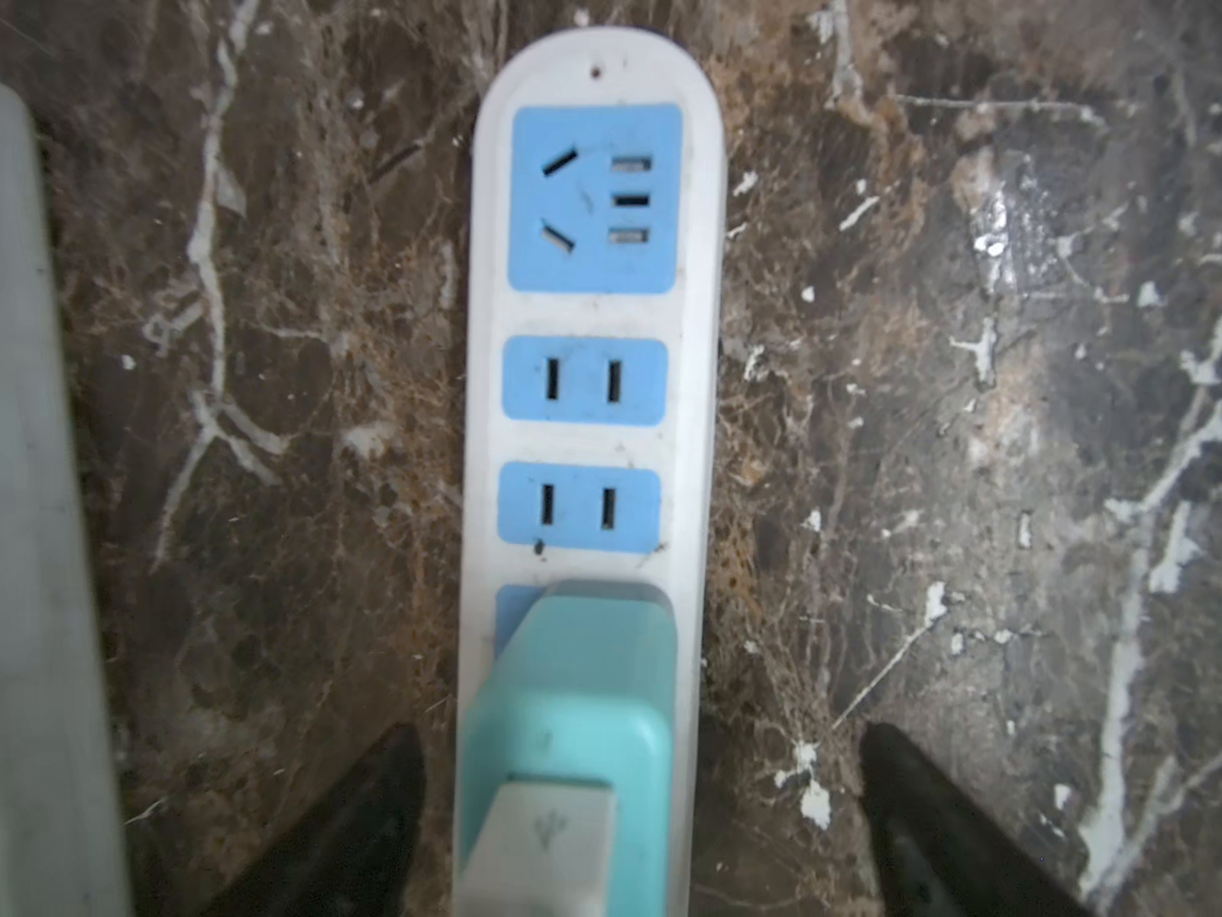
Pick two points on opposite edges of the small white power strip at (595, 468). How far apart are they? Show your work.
Actual size ≈ 5.1 cm
Edge pixels: (464, 464), (711, 473)
Size in pixels = √((711 - 464)² + (473 - 464)²) = 247 px
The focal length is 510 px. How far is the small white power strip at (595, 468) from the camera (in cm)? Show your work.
Depth = focal length × actual size / size in pixels = 510 × 5.1 / 247 = 10.5 cm
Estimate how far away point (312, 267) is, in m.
0.139
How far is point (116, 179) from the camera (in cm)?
14.5
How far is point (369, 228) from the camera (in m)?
0.137
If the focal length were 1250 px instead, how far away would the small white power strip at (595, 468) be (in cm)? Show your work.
Depth = focal length × actual size / size in pixels = 1250 × 5.1 / 247 = 25.8 cm
